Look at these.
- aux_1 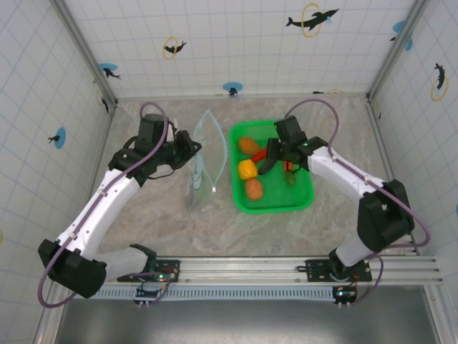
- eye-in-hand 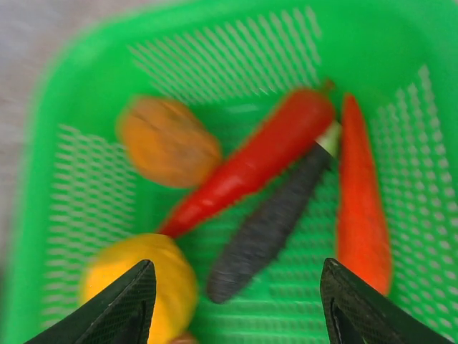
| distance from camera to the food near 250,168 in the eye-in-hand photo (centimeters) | 21 |
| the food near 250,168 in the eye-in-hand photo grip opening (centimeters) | 3 |
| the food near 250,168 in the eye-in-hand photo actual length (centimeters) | 14 |
